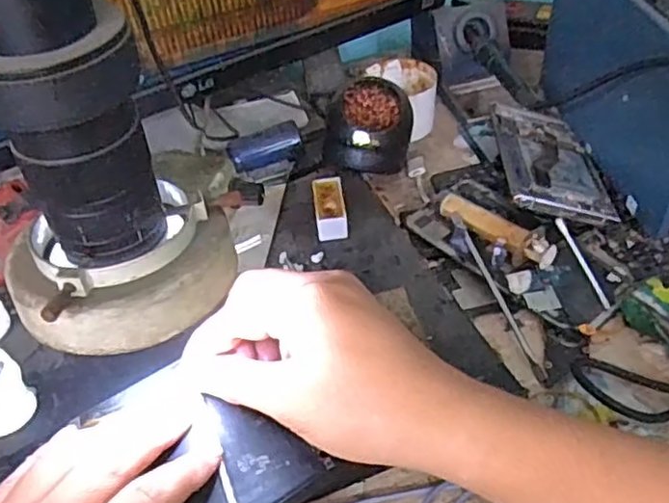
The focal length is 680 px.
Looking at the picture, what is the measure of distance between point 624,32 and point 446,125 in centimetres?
18.0

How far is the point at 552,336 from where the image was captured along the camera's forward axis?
421 mm

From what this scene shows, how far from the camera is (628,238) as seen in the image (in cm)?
47.8

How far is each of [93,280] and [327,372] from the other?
0.11 metres

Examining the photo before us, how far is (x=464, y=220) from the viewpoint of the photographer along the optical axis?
474 millimetres

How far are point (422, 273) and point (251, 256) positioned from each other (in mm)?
118

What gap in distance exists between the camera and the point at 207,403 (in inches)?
14.18

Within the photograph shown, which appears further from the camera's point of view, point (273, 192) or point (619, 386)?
point (273, 192)

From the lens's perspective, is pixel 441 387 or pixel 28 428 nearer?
pixel 441 387

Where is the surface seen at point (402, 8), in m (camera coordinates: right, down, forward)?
(0.062, -0.221, 0.624)

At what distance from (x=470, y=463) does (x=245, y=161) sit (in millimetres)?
326

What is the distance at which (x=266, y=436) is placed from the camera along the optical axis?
0.34 meters

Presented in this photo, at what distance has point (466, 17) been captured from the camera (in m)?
0.62

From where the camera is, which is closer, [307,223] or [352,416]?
[352,416]

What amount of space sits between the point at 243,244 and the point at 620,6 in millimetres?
307

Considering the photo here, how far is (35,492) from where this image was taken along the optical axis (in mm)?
283

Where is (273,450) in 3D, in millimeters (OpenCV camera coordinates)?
(-31, 100, 338)

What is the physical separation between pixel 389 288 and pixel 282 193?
0.12 metres

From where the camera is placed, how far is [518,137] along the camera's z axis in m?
0.54

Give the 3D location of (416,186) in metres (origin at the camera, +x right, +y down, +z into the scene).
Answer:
(0.066, -0.052, 0.546)

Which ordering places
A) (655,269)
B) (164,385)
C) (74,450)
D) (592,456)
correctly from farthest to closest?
(655,269) > (164,385) > (74,450) > (592,456)

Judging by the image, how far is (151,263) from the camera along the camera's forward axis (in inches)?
10.55

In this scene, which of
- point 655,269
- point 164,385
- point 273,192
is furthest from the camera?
point 273,192
